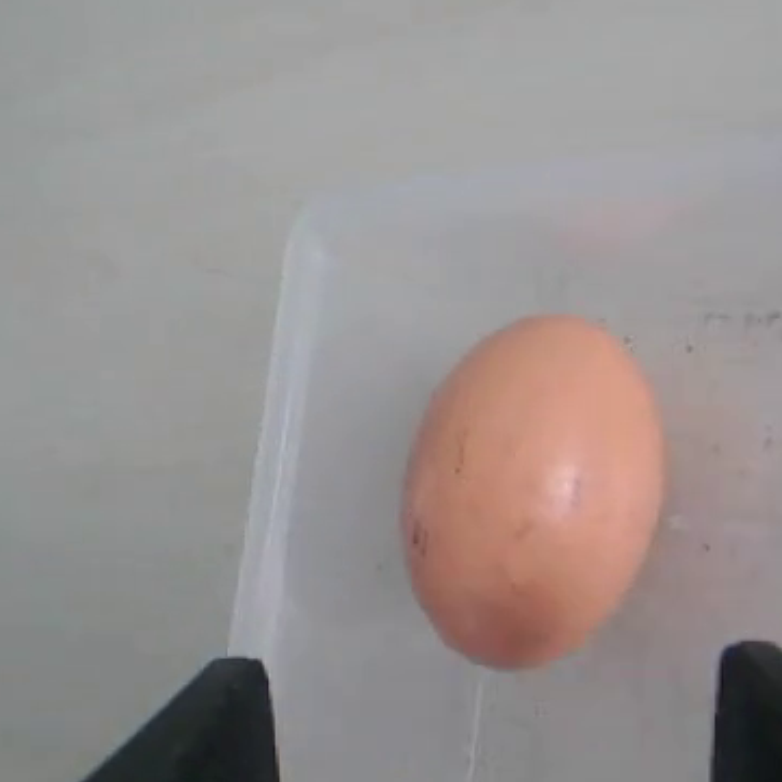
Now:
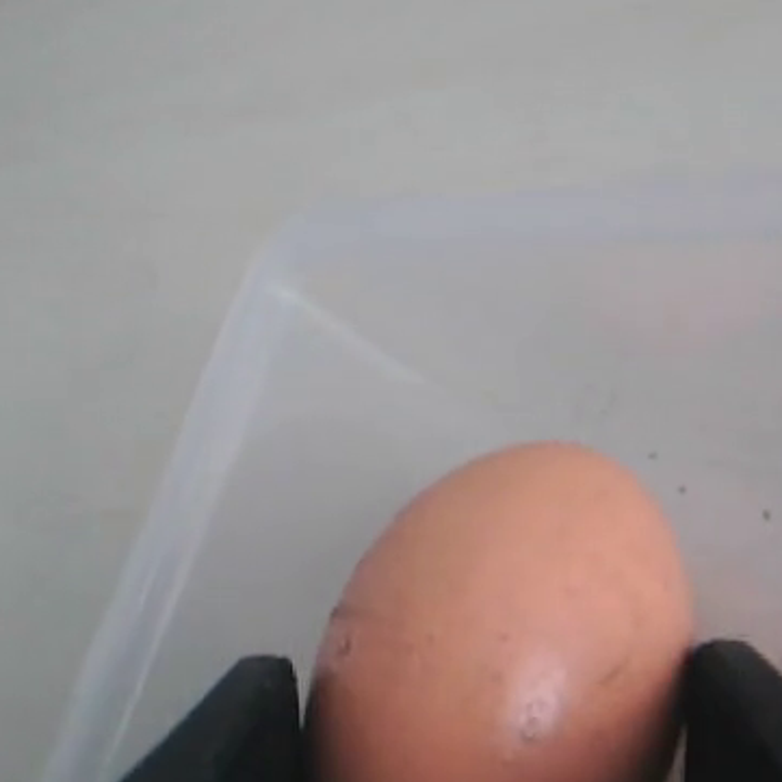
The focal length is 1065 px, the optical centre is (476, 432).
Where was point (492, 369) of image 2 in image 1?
[459, 281]
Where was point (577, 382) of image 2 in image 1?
[528, 279]
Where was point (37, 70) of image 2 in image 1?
out of view
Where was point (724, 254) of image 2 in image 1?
[619, 158]
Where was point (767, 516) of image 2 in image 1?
[690, 352]
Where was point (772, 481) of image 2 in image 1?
[688, 326]
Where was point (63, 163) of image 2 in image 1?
[6, 163]
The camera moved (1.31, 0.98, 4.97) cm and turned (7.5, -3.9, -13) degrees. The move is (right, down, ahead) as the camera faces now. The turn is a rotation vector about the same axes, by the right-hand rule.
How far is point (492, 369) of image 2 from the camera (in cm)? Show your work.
Match in image 1: (459, 281)
Lens distortion: small
Corrected for the turn = (459, 281) rotated by (-7.5, 3.9, 13) degrees = (549, 428)
Disparity in y = 428 - 369 = 59 px
Pixels from centre = 428 - 432 = -4 px
Depth = (focal length · move down - pixels from centre · move ahead) / disparity = (1065 · 0.98 - (-4) · 4.97) / 59 = (1043.7 - (-19.88)) / 59 = 1063.58 / 59 = 18.0 cm
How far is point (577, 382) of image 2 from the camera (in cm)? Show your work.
Match in image 1: (528, 279)
Lens distortion: small
Corrected for the turn = (528, 279) rotated by (-7.5, 3.9, 13) degrees = (617, 442)
Disparity in y = 442 - 382 = 60 px
Pixels from centre = 442 - 432 = 10 px
Depth = (focal length · move down - pixels from centre · move ahead) / disparity = (1065 · 0.98 - 10 · 4.97) / 60 = (1043.7 - 49.7) / 60 = 994 / 60 = 16.6 cm
